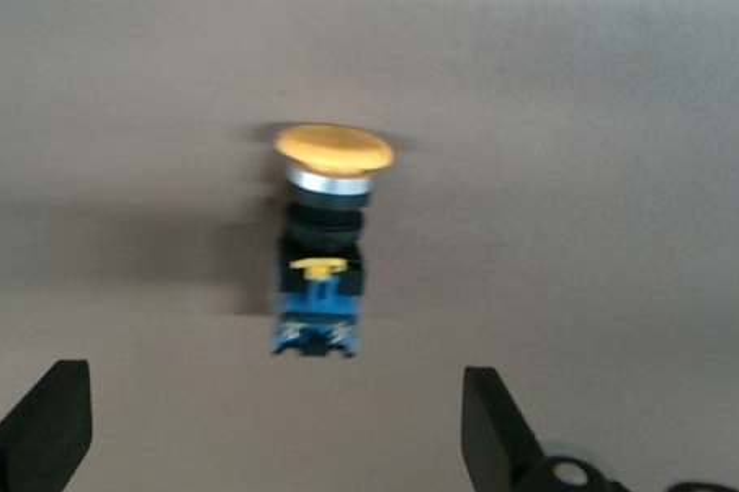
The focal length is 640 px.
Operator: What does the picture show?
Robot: A push-button switch with a yellow mushroom head and a blue and black body lies on a plain greyish surface, with two dark gripper jaws at the bottom edge.
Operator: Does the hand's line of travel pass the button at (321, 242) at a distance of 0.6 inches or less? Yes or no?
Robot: No
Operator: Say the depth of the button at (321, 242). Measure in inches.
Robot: Close to 8.3 inches.
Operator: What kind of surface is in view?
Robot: Plain, greyish-beige surface
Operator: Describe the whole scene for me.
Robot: A single mushroom-head push button sits alone on a plain grey-beige surface, yellow head toward the top of the frame and blue contact section toward the bottom. Black gripper jaws come in at the lower left and lower right, and a soft shadow falls to the left of the part. The image is a little blurry.
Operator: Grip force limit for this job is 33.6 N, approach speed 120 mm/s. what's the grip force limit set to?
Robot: 33.6 N
